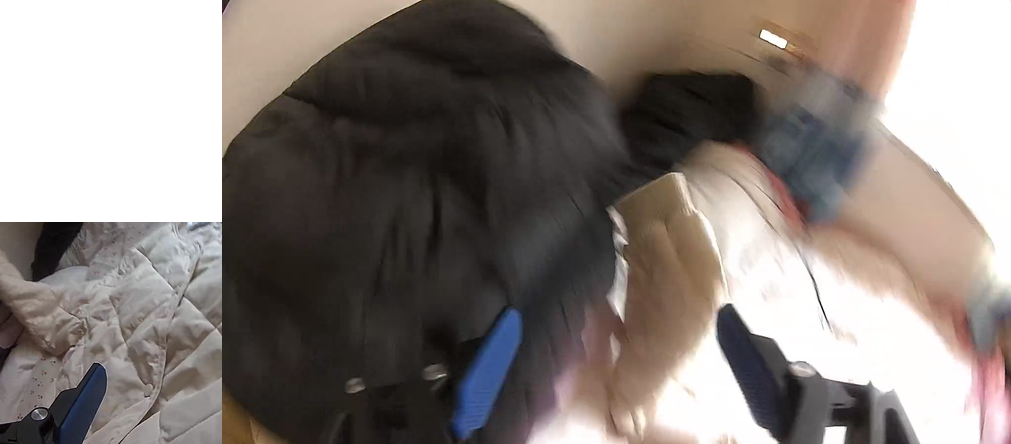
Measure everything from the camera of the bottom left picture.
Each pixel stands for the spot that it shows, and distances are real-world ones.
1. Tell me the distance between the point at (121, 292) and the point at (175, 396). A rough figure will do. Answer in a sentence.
From the point at (121, 292) to the point at (175, 396) it is 208 millimetres.
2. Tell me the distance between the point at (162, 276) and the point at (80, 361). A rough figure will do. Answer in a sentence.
From the point at (162, 276) to the point at (80, 361) it is 196 millimetres.
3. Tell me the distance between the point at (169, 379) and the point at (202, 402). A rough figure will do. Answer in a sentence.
From the point at (169, 379) to the point at (202, 402) it is 49 millimetres.
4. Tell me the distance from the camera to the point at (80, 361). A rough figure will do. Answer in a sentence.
Measured from the camera, the point at (80, 361) is 402 millimetres away.
